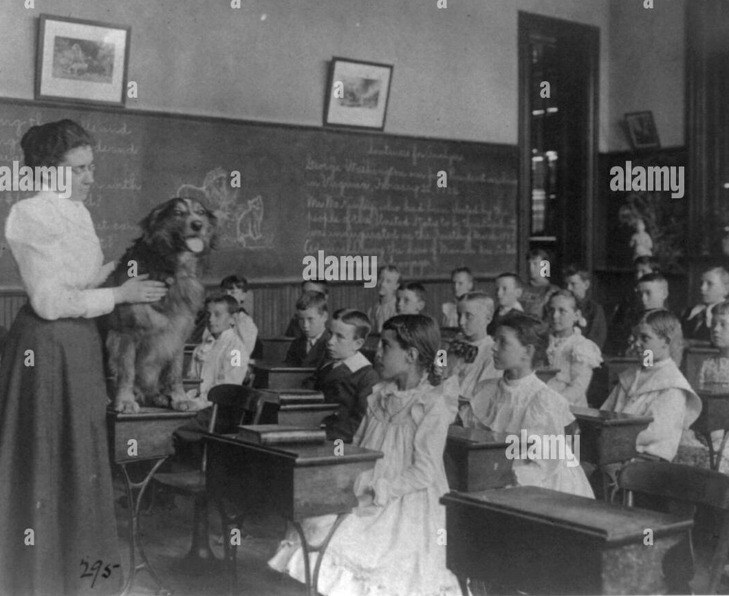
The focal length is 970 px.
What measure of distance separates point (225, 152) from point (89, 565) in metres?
2.23

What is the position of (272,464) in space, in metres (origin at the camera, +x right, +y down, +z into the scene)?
(-0.29, 0.52, 3.05)

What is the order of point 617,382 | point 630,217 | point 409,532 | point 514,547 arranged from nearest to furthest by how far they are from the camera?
point 514,547 → point 409,532 → point 617,382 → point 630,217

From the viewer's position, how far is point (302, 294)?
4557mm

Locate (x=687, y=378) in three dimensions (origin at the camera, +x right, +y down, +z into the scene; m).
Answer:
(1.30, 0.33, 3.95)

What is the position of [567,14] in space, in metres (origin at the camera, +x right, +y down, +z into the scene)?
(0.98, -1.37, 4.70)

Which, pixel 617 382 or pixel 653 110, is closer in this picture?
pixel 617 382

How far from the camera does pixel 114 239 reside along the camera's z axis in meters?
3.66

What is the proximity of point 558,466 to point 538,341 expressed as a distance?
1.81 ft

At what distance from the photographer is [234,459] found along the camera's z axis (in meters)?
3.18

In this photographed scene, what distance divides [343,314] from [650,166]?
1.51 meters

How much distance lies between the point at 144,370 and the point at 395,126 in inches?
85.0

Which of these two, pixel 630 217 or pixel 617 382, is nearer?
pixel 617 382

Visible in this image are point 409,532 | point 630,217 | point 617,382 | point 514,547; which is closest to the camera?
point 514,547

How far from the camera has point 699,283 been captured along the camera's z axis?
5.09 m

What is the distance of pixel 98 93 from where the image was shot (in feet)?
13.7

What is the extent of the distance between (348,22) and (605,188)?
1749 mm

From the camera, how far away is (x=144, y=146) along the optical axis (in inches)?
170

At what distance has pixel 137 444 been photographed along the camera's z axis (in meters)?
3.42

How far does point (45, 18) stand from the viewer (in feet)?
12.4

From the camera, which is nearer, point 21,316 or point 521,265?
point 21,316

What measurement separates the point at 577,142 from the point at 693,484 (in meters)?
2.69

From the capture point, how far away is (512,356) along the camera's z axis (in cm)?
368
